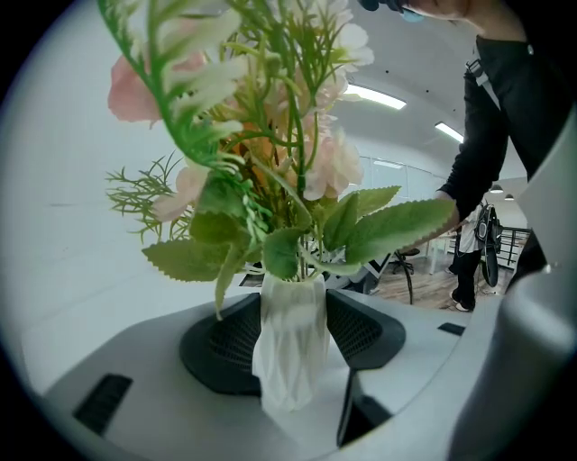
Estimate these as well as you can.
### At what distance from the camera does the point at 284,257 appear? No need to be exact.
84 mm

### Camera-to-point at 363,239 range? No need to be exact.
73 mm

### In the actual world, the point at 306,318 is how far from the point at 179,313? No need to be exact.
77 mm

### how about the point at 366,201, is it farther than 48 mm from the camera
yes

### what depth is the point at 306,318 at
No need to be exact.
86 mm

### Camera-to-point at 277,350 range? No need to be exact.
85 mm

